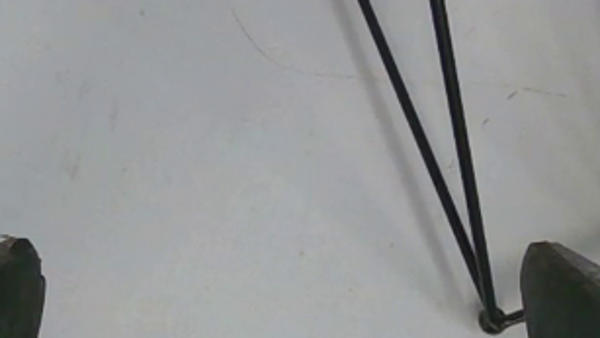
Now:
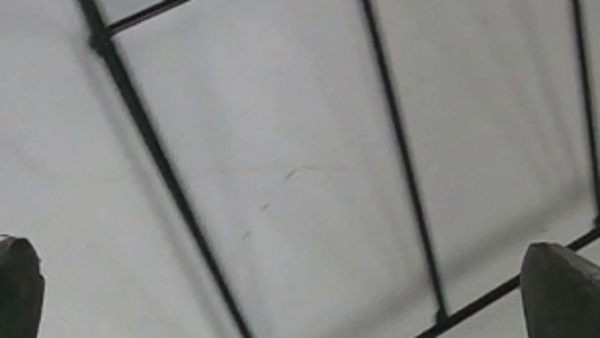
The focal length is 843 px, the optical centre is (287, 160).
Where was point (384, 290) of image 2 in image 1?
[595, 216]
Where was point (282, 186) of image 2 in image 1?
[504, 104]
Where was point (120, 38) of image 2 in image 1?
out of view
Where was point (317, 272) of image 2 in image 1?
[533, 191]
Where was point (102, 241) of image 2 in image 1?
[323, 132]
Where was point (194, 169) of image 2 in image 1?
[419, 76]
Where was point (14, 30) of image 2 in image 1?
out of view
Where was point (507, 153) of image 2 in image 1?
out of view
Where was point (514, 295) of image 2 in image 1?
out of view
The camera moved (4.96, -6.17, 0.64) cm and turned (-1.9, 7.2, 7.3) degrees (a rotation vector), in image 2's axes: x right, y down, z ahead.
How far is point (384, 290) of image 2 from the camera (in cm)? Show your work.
Match in image 1: (595, 216)
Lens distortion: small
Corrected for the turn = (595, 216) rotated by (1.9, -7.2, -7.3) degrees = (482, 155)
Disparity in y = 155 − 290 = -135 px
Pixels from centre = 155 − 160 = -5 px
Depth = (focal length × move down − pixels from centre × move ahead) / disparity = (843 × (-6.17) − (-5) × 0.64) / (-135) = (-5201.31 − (-3.2)) / (-135) = -5198.11 / (-135) = 38.5 cm
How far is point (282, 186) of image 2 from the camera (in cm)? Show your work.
Match in image 1: (504, 104)
Lens distortion: small
Corrected for the turn = (504, 104) rotated by (1.9, -7.2, -7.3) degrees = (384, 58)
Disparity in y = 58 − 186 = -128 px
Pixels from centre = 58 − 160 = -102 px
Depth = (focal length × move down − pixels from centre × move ahead) / disparity = (843 × (-6.17) − (-102) × 0.64) / (-128) = (-5201.31 − (-65.28)) / (-128) = -5136.03 / (-128) = 40.1 cm
